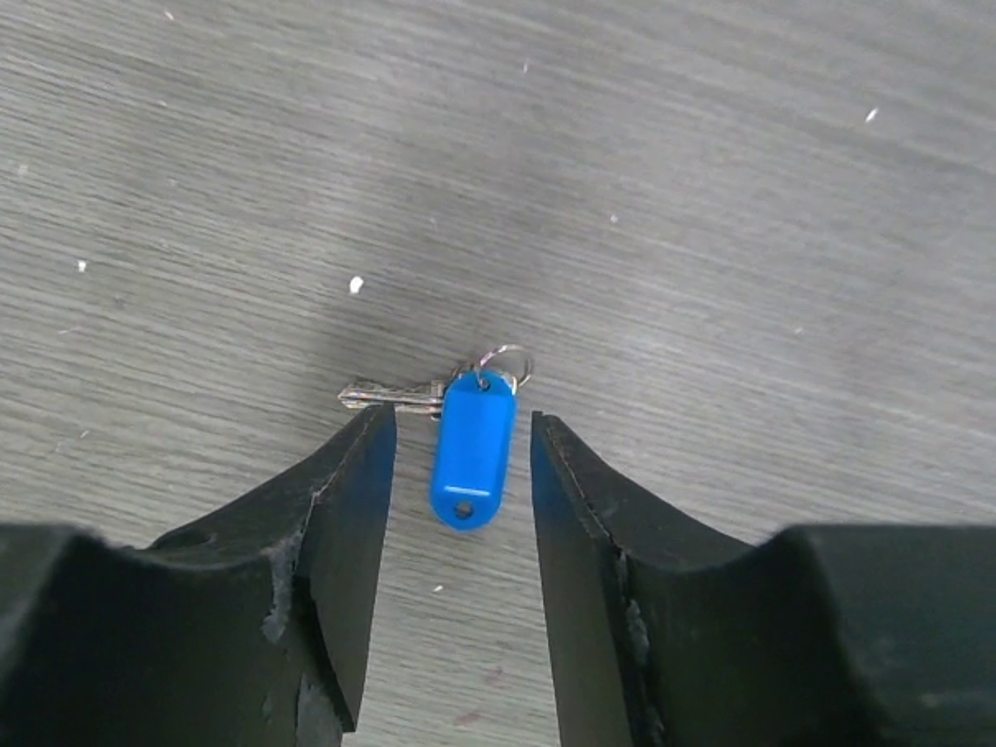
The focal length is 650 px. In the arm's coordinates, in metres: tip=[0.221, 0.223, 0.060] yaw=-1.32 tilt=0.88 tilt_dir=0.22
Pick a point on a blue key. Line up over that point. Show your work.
Blue key: pixel (478, 417)
Where the gripper would land: (457, 413)
Offset right in the picture: about 0.006 m
Offset up in the picture: about -0.001 m
Picture right, in the arm's axes = (cos(yaw), sin(yaw)) = (cos(-1.32), sin(-1.32)) = (0.248, -0.969)
Picture up, in the arm's axes = (-sin(yaw), cos(yaw)) = (0.969, 0.248)
Move = offset right * picture right + offset up * picture up = 0.006 * (0.248, -0.969) + (-0.001) * (0.969, 0.248) = (0.001, -0.006) m
New position = tip + move = (0.221, 0.223) + (0.001, -0.006) = (0.222, 0.217) m
Distance to move = sqrt(0.001^2 + (-0.006)^2) = 0.006 m
Already lined up (within 0.02 m)? 0.006 < 0.02, so yes
